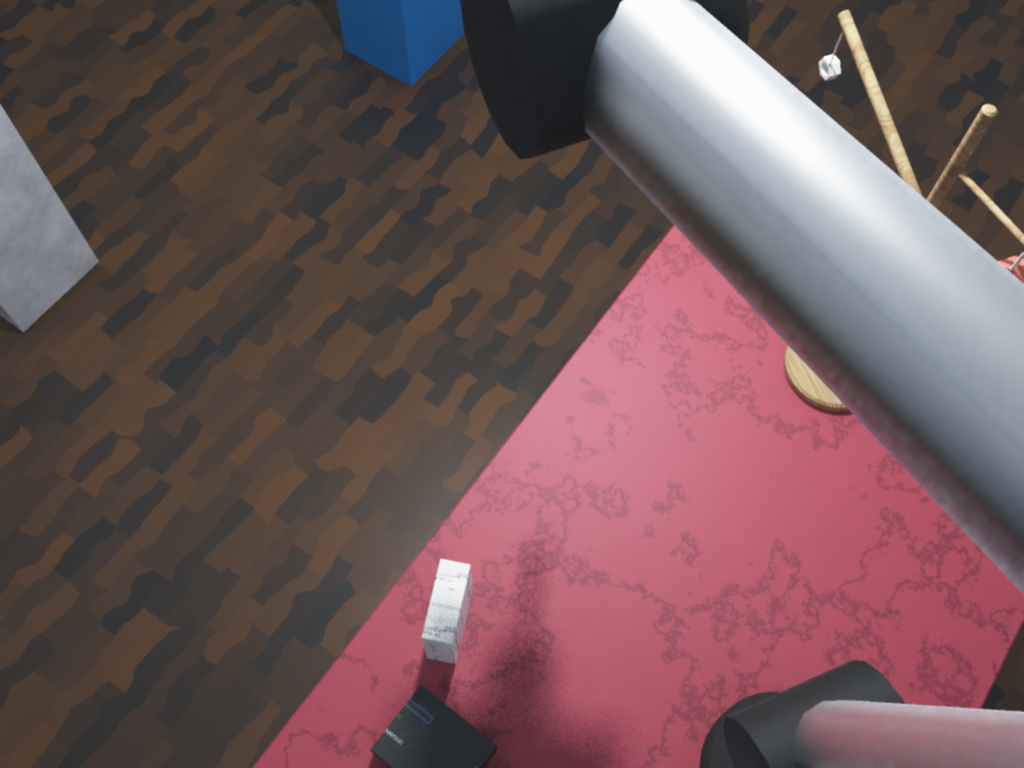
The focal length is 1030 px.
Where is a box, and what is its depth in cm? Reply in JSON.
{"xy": [447, 611], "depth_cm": 92.1}
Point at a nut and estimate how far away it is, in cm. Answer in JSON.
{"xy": [828, 68], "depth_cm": 96.0}
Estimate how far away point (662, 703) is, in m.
0.969
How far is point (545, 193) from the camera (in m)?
2.048
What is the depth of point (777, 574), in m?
1.026
